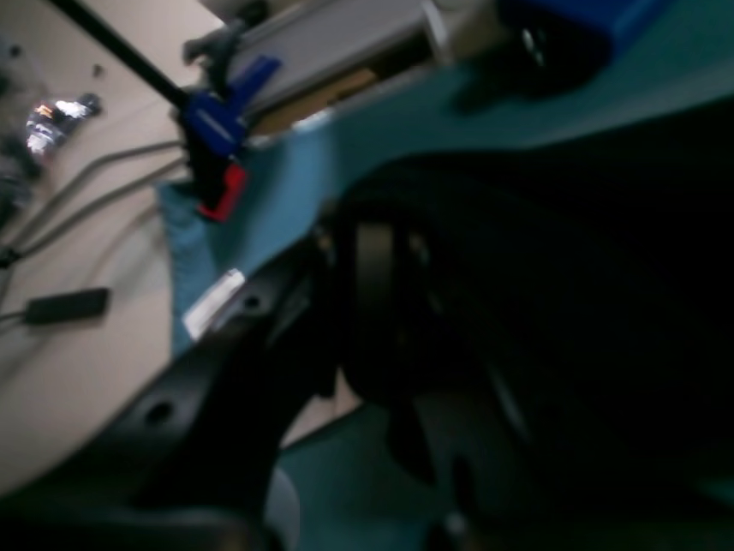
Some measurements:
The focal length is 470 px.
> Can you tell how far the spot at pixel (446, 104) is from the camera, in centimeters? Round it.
38 centimeters.
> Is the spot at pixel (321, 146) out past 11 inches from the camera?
Yes.
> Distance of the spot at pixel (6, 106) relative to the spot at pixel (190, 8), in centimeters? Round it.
31 centimeters.
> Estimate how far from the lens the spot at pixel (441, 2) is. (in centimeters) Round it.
42 centimeters.
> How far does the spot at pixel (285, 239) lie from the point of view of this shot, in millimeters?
411 millimeters.
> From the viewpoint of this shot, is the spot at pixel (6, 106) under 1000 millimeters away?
Yes.
